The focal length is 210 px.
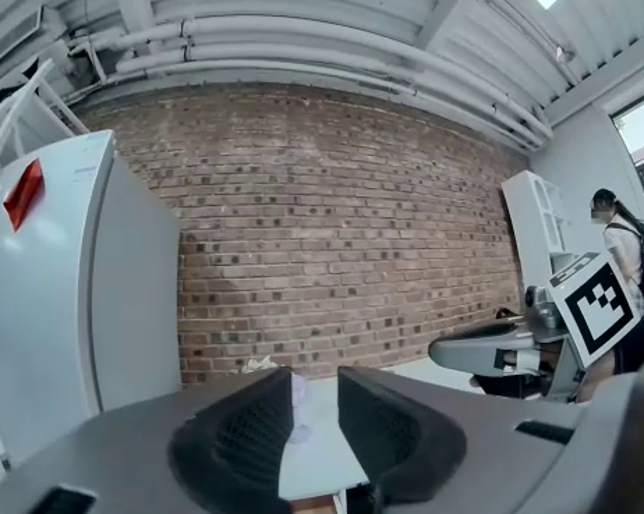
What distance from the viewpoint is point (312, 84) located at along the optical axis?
126.8 cm

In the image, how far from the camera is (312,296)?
3.231 feet

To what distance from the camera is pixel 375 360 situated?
0.98 meters

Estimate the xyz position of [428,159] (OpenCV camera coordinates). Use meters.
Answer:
(0.767, -0.709, 1.351)

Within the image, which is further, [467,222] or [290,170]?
[467,222]

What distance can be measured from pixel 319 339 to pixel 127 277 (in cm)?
79.3

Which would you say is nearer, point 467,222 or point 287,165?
point 287,165

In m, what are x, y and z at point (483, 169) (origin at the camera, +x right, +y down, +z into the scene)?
(1.419, -0.785, 1.521)

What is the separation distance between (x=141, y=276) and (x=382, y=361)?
3.591 feet

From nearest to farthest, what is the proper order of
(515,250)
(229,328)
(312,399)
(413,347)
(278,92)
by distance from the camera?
1. (312,399)
2. (229,328)
3. (413,347)
4. (278,92)
5. (515,250)

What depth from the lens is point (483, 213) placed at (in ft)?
4.55

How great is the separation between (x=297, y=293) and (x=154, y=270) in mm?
600

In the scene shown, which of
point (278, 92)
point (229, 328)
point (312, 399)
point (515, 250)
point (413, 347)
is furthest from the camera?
point (515, 250)

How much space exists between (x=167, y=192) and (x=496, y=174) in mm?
2552

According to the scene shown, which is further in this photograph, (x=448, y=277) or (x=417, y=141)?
(x=417, y=141)

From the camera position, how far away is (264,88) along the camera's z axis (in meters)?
1.18

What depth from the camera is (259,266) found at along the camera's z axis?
37.75 inches

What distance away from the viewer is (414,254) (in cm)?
115.6

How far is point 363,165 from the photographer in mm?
1201

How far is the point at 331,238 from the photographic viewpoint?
1.06m

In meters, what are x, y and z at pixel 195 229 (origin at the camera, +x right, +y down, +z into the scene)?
(-0.608, -0.137, 0.926)

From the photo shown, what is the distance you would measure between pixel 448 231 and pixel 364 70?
1216 mm

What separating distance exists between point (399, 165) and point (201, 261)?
1.28m
